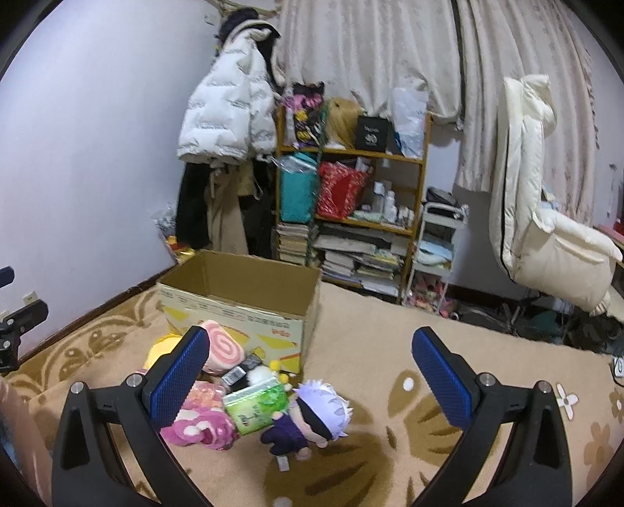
depth reading for the white jacket = 79.3 centimeters
less depth (the spot at <403, 284> vs the spot at <181, 436>) = the spot at <181, 436>
the green tissue pack depth = 23.9 centimeters
the pink roll-cake plush z-depth = 30.1 centimeters
shelf pixel = <370, 225>
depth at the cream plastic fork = not in view
the spot at <414, 370> distance to camera = 34.6 centimeters
